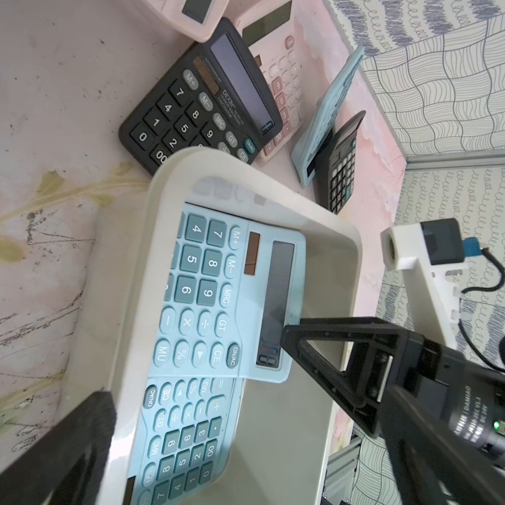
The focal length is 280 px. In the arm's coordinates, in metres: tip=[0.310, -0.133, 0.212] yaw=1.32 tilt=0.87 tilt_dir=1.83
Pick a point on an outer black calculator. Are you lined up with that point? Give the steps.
Outer black calculator: at (198, 108)
Spot straight below the gripper: (74, 298)
Gap right in the image ≈ 0.101 m
Gap up in the image ≈ 0.156 m
Image right, in the arm's axes = (cos(yaw), sin(yaw)) = (cos(1.32), sin(1.32)) = (0.248, 0.969)
Image up, in the arm's axes = (-sin(yaw), cos(yaw)) = (-0.969, 0.248)
Move = gap right · image right + gap up · image up = 0.101 · (0.248, 0.969) + 0.156 · (-0.969, 0.248) = (-0.126, 0.137) m
Goal = tip + move = (0.310, -0.133) + (-0.126, 0.137) = (0.184, 0.004) m
Distance to move = √((-0.126)² + 0.137²) = 0.186 m
Lined up (within 0.02 m)? 0.186 ≥ 0.02, so no
